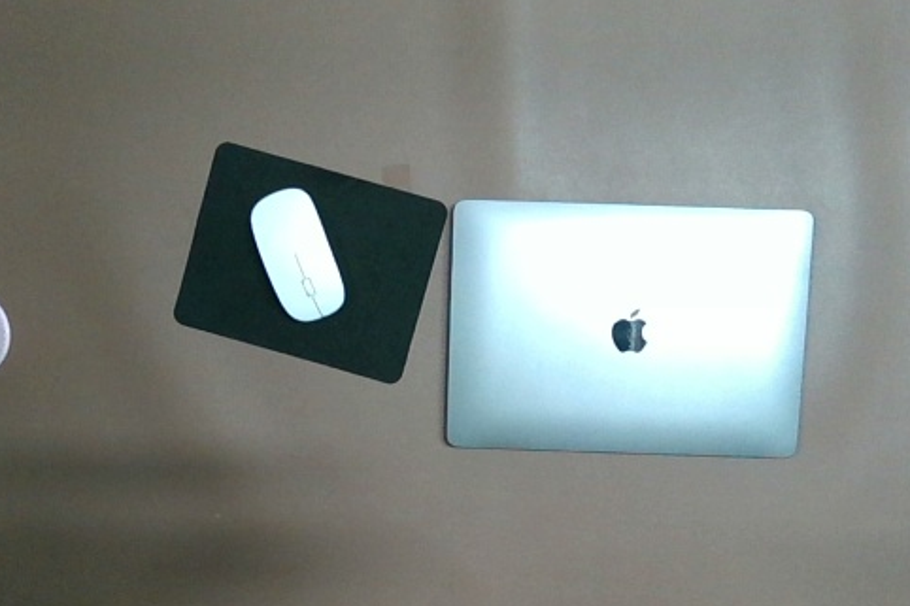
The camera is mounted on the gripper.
Depth reading at the laptop?

About 624 millimetres.

How far does the laptop extend at its longest?

About 304 millimetres.

How wide does the laptop measure?

About 209 millimetres.

